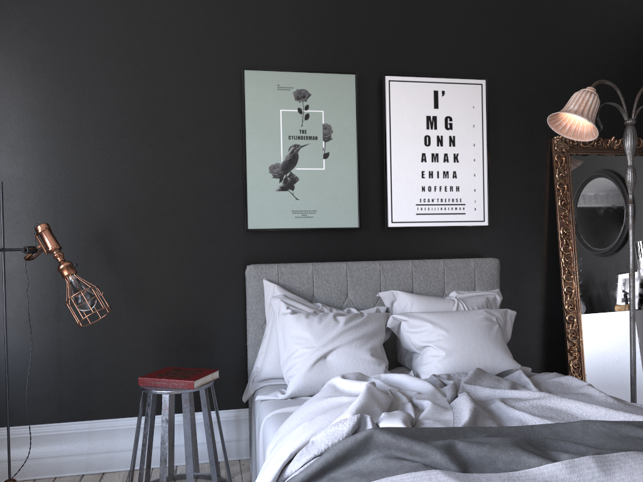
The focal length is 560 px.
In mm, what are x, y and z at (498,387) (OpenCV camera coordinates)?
(867, 665, 2731)

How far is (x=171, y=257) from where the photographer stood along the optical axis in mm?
3639

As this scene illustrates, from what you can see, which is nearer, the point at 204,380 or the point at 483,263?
the point at 204,380

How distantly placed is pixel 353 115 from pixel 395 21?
757 mm

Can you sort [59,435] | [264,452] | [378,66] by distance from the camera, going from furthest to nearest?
[378,66]
[59,435]
[264,452]

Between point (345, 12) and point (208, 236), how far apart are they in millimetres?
1814

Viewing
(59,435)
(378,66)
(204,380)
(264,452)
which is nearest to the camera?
(264,452)

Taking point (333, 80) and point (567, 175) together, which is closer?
point (333, 80)

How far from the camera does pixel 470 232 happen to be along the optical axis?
405cm

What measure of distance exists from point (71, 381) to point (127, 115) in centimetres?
173

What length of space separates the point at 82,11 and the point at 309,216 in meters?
1.93

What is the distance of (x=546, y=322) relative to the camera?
13.7 ft

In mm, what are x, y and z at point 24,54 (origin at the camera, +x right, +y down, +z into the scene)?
(-1841, -1228, 3454)

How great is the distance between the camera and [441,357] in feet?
10.4

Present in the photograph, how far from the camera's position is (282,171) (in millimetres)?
3729

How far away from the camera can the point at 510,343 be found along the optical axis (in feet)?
13.5

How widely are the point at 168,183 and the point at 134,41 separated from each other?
935mm

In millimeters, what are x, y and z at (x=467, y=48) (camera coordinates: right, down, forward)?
(1058, -1476, 4036)

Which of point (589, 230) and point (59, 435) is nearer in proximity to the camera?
point (59, 435)

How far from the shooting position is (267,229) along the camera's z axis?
371 cm

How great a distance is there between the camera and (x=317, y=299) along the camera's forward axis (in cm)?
366

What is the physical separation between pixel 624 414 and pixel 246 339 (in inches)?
90.2

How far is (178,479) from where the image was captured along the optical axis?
3391mm
